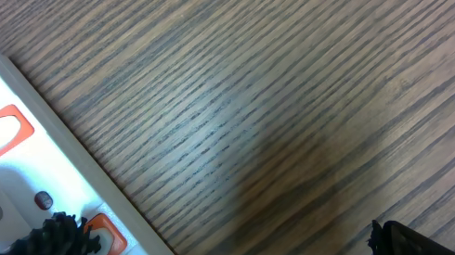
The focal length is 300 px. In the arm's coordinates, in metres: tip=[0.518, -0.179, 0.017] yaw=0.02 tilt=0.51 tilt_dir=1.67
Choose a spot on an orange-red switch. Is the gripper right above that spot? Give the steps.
Orange-red switch: at (99, 234)
Where the gripper would land: (237, 214)
Error right in the picture ≈ -0.048 m
Error up in the picture ≈ -0.004 m
Picture right, in the arm's axes = (cos(yaw), sin(yaw)) = (cos(0.02), sin(0.02)) = (1.000, 0.020)
Picture up, in the arm's axes = (-sin(yaw), cos(yaw)) = (-0.020, 1.000)
Move = error right × picture right + error up × picture up = -0.048 × (1.000, 0.020) + (-0.004) × (-0.020, 1.000) = (-0.048, -0.005) m
New position = tip + move = (0.518, -0.179) + (-0.048, -0.005) = (0.470, -0.184) m
Distance to move = √((-0.048)² + (-0.005)²) = 0.048 m
Lined up (within 0.02 m)? 0.048 ≥ 0.02, so no
